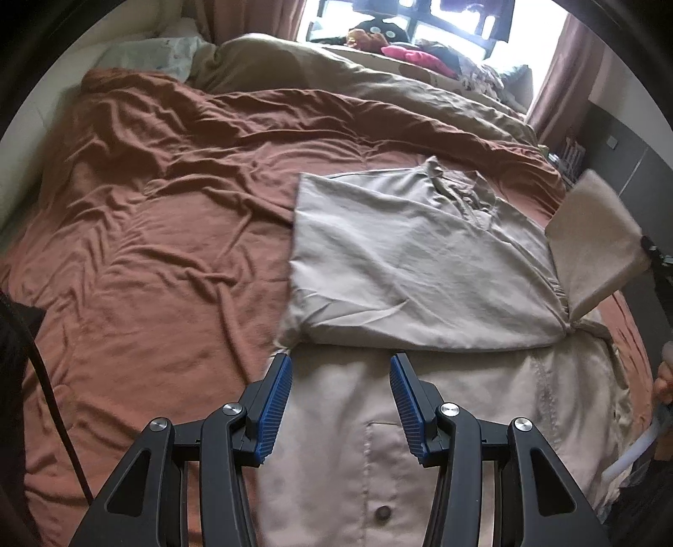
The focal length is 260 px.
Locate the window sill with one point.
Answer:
(449, 82)

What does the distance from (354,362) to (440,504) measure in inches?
7.16

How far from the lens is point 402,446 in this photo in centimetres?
18.4

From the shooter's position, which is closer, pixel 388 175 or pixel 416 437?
pixel 416 437

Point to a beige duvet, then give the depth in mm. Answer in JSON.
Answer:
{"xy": [379, 84], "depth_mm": 681}

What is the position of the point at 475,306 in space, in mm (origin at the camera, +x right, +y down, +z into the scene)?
(173, 18, 293)

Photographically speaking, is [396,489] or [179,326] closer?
[396,489]

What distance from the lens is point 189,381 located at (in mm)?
192

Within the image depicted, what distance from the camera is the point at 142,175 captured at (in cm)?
34.7

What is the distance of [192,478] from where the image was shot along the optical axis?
0.465ft

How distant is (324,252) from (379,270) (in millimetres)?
64

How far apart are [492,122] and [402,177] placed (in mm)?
723

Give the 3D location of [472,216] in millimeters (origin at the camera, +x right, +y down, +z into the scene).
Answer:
(254, -140, 427)

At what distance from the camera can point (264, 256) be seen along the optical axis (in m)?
0.295

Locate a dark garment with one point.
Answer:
(13, 337)

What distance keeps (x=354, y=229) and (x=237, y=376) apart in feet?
0.739

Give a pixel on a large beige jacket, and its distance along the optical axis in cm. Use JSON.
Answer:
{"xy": [404, 269], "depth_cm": 30.2}

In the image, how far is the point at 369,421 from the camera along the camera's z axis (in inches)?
7.64

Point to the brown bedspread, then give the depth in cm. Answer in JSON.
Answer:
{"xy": [160, 236], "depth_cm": 28.4}

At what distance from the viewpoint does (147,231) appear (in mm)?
285

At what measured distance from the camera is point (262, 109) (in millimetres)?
512
